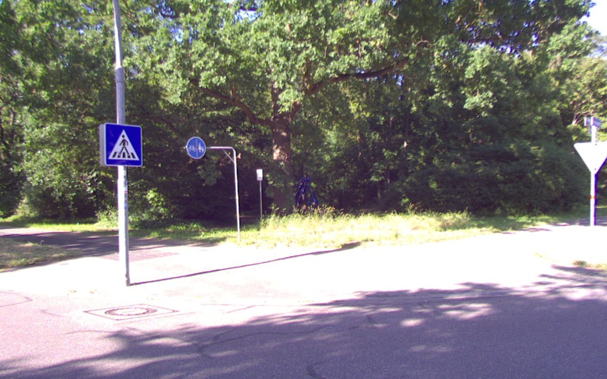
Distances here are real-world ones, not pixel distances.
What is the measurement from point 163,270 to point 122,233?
10.7 meters

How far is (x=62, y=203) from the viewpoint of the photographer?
27.7 meters

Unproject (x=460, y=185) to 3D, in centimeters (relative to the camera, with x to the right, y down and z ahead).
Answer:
(853, -22, 2767)

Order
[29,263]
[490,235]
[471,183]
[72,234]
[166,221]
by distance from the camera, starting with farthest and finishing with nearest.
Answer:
[471,183] → [166,221] → [72,234] → [490,235] → [29,263]

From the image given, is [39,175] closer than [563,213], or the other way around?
[39,175]

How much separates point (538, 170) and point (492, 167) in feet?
7.91

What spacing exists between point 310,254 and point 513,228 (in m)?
10.0

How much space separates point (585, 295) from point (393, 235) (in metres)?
7.97

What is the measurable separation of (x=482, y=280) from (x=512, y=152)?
69.6 ft

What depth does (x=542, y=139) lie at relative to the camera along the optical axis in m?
34.0

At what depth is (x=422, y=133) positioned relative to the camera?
33.0 m

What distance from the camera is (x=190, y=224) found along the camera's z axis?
22.0m

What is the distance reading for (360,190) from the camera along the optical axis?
43203mm

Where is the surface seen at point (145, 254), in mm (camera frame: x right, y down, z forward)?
(-4342, 1738, 13159)

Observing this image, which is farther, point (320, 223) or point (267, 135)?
point (267, 135)

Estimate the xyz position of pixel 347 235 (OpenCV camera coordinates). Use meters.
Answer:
(1.49, 1.52, 16.95)

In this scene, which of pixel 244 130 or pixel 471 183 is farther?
pixel 471 183

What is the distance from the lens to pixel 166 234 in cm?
1819

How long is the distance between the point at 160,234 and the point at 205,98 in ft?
25.6

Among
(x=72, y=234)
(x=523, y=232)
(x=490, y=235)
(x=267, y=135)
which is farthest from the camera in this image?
(x=267, y=135)

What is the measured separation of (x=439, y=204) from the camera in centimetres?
2778

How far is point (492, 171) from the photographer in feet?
89.6

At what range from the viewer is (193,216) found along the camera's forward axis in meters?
22.4
